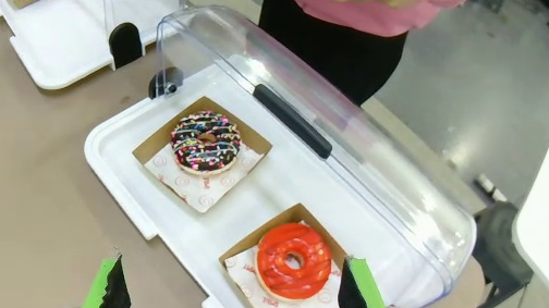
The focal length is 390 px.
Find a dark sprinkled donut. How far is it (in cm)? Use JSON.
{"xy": [206, 139], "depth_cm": 52.0}
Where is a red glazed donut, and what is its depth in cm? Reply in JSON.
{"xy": [295, 242], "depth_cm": 45.0}
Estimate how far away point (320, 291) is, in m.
0.45
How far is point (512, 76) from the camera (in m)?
2.20
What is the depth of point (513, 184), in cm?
171.5
